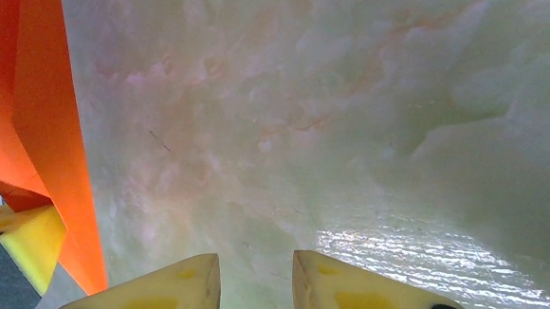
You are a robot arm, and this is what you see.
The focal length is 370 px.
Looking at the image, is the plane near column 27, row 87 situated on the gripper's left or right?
left
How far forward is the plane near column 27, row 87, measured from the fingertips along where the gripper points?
approx. 7.8 centimetres
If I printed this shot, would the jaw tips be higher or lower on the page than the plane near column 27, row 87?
lower
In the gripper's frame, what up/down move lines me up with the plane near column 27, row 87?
up by 2.2 centimetres
